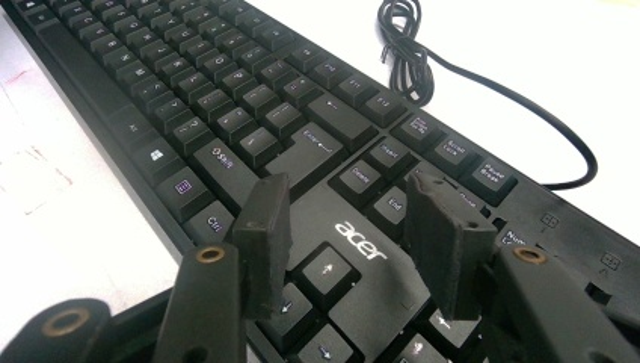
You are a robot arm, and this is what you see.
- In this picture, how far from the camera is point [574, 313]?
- 5 cm
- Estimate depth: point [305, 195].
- 14 cm
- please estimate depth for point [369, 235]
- 13 cm
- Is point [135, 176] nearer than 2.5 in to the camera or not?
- No
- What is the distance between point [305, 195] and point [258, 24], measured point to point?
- 13 cm
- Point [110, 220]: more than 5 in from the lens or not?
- Yes
